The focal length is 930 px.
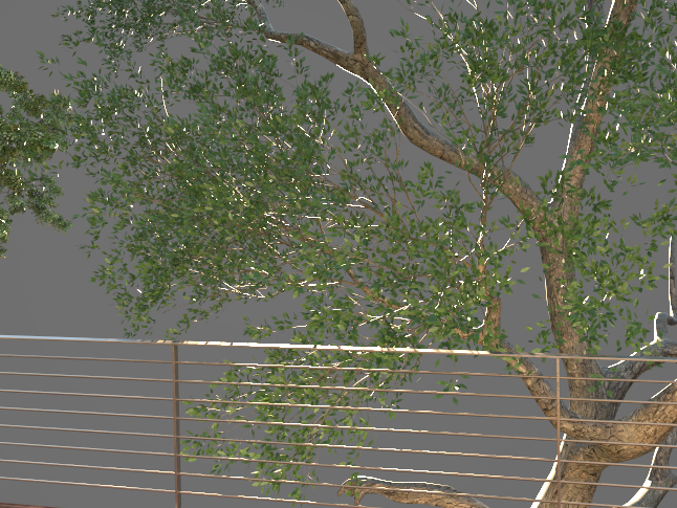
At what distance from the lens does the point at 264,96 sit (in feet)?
24.7

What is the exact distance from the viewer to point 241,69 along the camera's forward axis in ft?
31.1

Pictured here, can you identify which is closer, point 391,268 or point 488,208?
point 391,268

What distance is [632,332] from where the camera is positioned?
6047mm

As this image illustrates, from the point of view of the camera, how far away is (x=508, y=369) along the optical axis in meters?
6.58

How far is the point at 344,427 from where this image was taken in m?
3.94

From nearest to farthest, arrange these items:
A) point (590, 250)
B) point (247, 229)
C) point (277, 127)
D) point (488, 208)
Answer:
point (590, 250), point (277, 127), point (488, 208), point (247, 229)

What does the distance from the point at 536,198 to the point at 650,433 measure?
3.16 metres

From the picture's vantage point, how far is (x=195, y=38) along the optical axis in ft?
27.8

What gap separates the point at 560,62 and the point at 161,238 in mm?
5285

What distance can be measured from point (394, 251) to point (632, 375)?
5441 mm

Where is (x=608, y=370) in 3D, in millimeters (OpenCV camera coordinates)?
(3394, 1458, 11697)

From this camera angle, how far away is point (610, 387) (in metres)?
11.5

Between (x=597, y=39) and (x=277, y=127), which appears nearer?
(x=597, y=39)

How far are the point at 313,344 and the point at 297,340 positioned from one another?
172 millimetres

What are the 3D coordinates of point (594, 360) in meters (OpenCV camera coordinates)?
(3.19, 1.33, 11.58)

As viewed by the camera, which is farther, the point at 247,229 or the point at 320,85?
the point at 247,229

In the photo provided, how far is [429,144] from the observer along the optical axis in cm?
1136

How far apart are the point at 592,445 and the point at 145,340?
25.8 ft

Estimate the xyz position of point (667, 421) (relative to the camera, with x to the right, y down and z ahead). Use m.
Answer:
(3.50, 1.78, 9.92)

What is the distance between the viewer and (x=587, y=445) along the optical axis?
1092cm

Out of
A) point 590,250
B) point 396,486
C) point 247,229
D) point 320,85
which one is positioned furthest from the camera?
point 396,486

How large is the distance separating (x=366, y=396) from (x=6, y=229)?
15582mm
